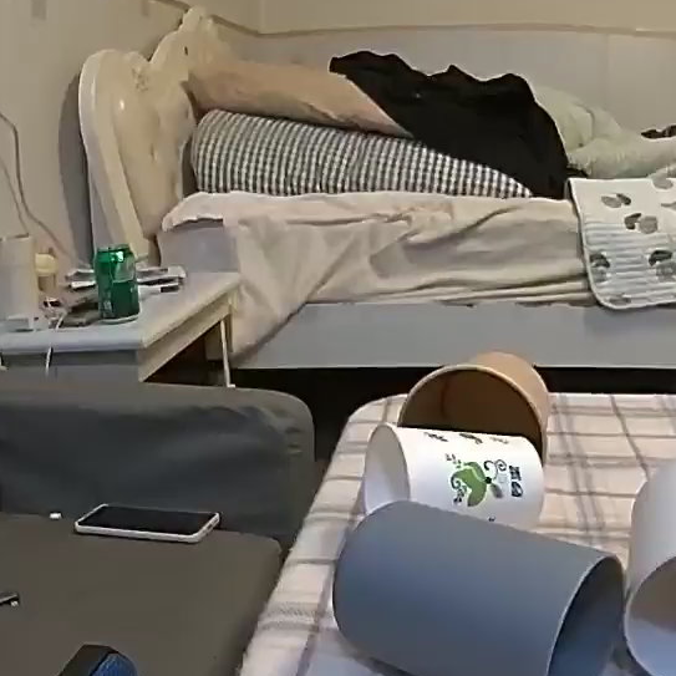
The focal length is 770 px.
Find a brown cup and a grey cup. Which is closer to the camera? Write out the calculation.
Brown cup: at (478, 390), depth ~ 44.7 cm
Grey cup: at (466, 614), depth ~ 26.9 cm
Comparison: 26.9 < 44.7
Closer to the camera: grey cup
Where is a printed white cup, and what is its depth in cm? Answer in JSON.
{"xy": [460, 477], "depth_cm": 38.1}
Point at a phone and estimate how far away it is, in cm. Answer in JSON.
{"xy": [148, 521], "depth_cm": 83.7}
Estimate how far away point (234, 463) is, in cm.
84.3
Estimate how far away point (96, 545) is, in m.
0.793
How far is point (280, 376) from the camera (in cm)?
164.7
